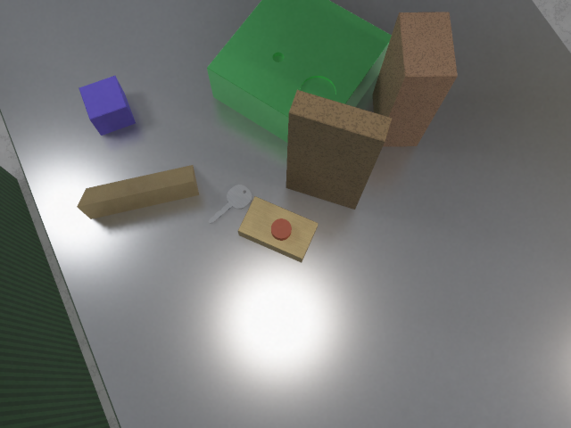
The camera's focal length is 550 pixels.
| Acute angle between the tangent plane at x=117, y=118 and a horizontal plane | 90 deg |
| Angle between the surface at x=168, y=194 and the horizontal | 90 deg |
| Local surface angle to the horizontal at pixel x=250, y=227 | 0 deg |
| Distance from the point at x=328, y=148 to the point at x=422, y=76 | 11.0 cm |
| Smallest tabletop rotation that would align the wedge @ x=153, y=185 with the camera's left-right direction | 14 deg |
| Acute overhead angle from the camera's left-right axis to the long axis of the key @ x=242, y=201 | 43 deg |
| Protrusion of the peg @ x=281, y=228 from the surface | 1.0 cm |
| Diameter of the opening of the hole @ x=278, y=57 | 1.3 cm |
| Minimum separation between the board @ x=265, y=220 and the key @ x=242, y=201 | 0.5 cm |
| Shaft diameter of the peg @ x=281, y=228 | 2.2 cm |
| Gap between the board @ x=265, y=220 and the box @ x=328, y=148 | 2.9 cm |
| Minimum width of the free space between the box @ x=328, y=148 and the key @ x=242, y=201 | 4.1 cm |
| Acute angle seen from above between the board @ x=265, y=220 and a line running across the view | 24 deg |
